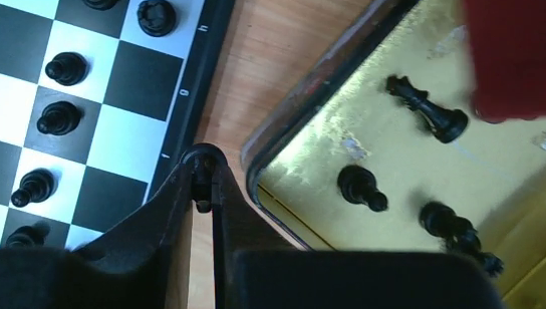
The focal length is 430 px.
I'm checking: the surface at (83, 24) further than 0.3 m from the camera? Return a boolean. False
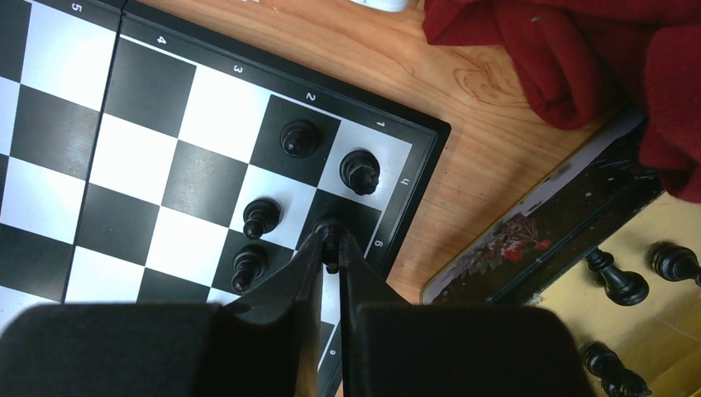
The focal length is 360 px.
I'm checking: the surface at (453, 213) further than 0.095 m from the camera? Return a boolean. True
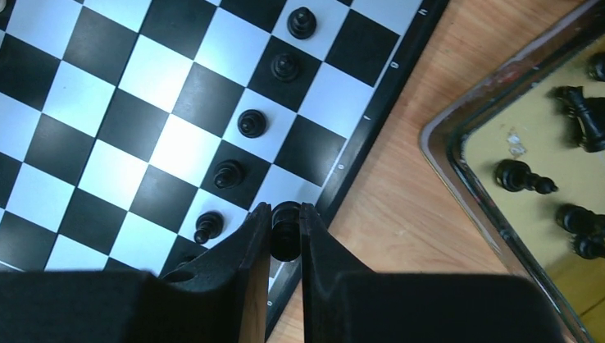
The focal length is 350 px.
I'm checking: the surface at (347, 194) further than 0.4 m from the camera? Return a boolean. False
